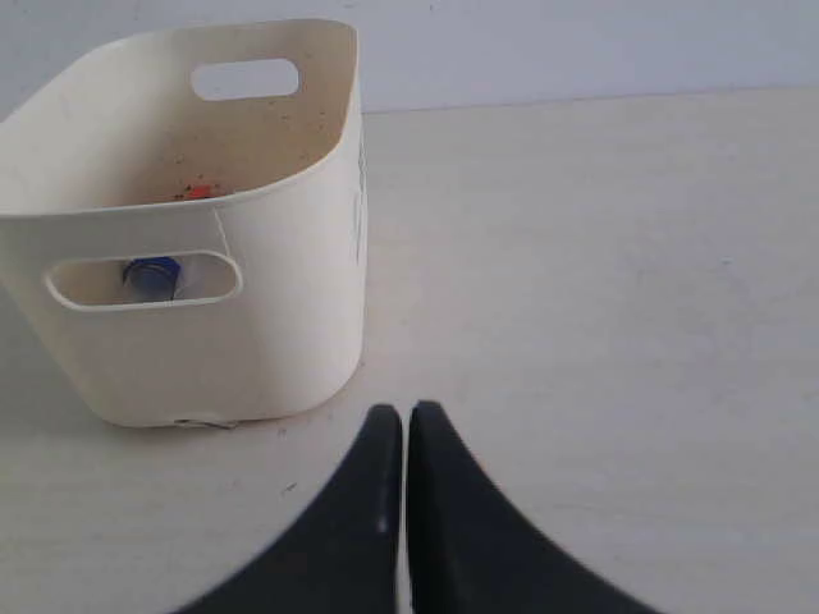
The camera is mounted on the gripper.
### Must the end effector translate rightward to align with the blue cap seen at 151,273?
No.

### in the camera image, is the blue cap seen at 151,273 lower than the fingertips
No.

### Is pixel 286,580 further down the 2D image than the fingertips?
Yes.

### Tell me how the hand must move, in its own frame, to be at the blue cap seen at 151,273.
167 millimeters to the left, 71 millimeters down, 297 millimeters forward.

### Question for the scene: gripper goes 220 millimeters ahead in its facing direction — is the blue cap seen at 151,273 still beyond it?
Yes.

